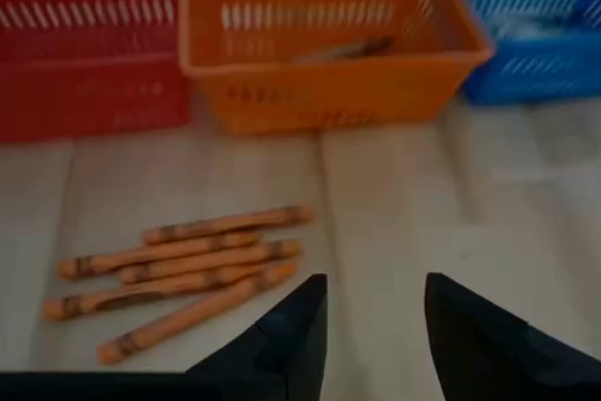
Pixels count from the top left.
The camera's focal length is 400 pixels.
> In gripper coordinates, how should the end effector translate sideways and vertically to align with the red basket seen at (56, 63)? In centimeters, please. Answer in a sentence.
Move the gripper 13.4 cm to the left and 5.9 cm up.
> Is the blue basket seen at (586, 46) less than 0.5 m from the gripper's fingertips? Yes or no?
yes
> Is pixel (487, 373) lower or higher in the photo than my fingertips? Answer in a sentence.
In the photo, pixel (487, 373) appears lower than the fingertips.
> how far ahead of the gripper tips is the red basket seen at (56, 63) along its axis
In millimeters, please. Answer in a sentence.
To be level with the red basket seen at (56, 63), the gripper must still advance 92 mm.
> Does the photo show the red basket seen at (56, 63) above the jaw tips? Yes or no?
Yes.
